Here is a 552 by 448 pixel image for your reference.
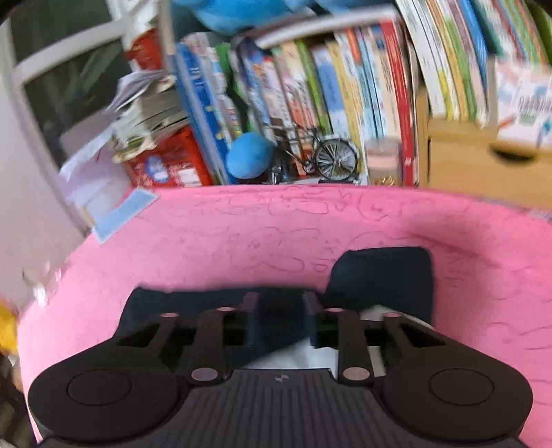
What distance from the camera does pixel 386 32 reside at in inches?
7.94

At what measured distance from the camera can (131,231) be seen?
18.26 inches

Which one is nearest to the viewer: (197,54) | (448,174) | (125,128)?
(448,174)

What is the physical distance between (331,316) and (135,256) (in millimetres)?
389

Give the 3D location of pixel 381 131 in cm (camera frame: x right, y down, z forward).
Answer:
(13.6, -14.6, 31.5)

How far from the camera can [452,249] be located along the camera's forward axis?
8.81 inches

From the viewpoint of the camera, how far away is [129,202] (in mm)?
593

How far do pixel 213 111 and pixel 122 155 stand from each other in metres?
0.230

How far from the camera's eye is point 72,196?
1.715ft

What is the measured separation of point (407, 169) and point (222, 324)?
30.8 cm

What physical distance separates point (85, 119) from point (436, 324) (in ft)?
2.827

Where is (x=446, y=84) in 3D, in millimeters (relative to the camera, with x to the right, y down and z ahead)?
(216, -202, 244)

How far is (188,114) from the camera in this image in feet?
1.307

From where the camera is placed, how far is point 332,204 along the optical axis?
0.335 metres

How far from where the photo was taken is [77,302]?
33.1cm

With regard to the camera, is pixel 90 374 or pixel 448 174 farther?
pixel 448 174

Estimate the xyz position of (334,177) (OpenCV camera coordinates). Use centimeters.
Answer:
(8.1, -9.4, 38.8)

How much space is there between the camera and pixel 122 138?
470 millimetres

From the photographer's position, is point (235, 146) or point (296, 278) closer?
point (296, 278)

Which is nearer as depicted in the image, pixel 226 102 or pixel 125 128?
pixel 226 102

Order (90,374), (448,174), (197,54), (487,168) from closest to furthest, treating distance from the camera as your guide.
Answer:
(90,374), (487,168), (448,174), (197,54)

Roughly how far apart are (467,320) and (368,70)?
302mm

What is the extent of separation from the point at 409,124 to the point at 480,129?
10.1 cm
